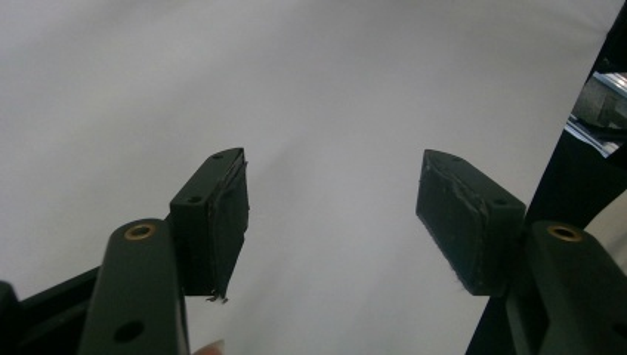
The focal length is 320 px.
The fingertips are 86mm off the tabletop.
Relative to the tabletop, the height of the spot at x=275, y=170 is 0mm.
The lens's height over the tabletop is 181mm.
